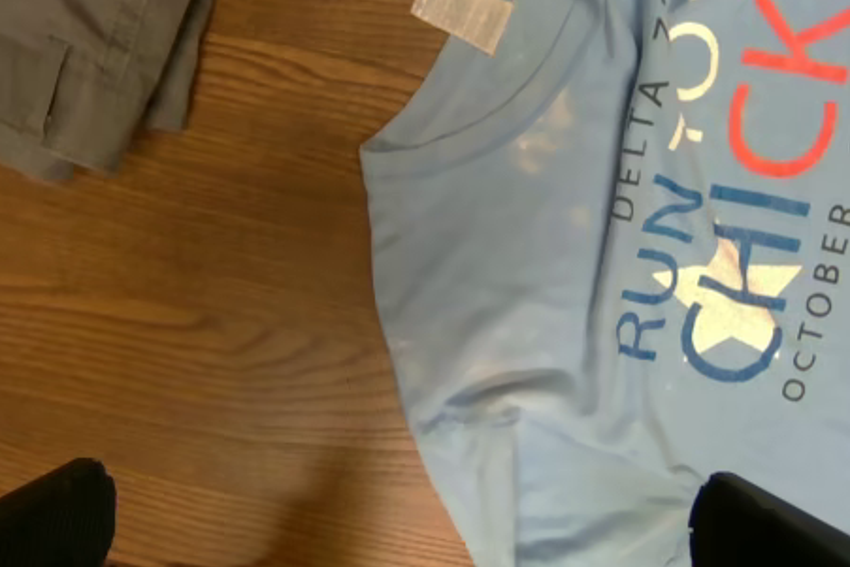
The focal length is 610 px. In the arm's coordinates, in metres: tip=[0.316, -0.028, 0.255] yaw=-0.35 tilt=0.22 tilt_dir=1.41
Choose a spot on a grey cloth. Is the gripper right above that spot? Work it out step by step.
Grey cloth: at (31, 32)
Where the gripper would land: (426, 230)
Gap right in the image: about -0.176 m
Gap up in the image: about 0.097 m
Image right, in the arm's axes = (cos(yaw), sin(yaw)) = (cos(-0.35), sin(-0.35)) = (0.939, -0.343)
Image up, in the arm's axes = (-sin(yaw), cos(yaw)) = (0.343, 0.939)
Move = gap right * image right + gap up * image up = -0.176 * (0.939, -0.343) + 0.097 * (0.343, 0.939) = (-0.132, 0.151) m
Goal = tip + move = (0.316, -0.028) + (-0.132, 0.151) = (0.184, 0.123) m
Distance to move = sqrt((-0.132)^2 + 0.151^2) = 0.201 m
Lined up (within 0.02 m)? 0.201 >= 0.02, so no
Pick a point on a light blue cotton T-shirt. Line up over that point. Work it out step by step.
Light blue cotton T-shirt: at (688, 191)
Where the gripper would land: (426, 230)
Gap right in the image: about 0.143 m
Gap up in the image: about 0.023 m
Image right, in the arm's axes = (cos(yaw), sin(yaw)) = (cos(-0.35), sin(-0.35)) = (0.939, -0.343)
Image up, in the arm's axes = (-sin(yaw), cos(yaw)) = (0.343, 0.939)
Move = gap right * image right + gap up * image up = 0.143 * (0.939, -0.343) + 0.023 * (0.343, 0.939) = (0.142, -0.027) m
Goal = tip + move = (0.316, -0.028) + (0.142, -0.027) = (0.458, -0.055) m
Distance to move = sqrt(0.142^2 + (-0.027)^2) = 0.145 m
Already lined up (within 0.02 m)? 0.145 >= 0.02, so no
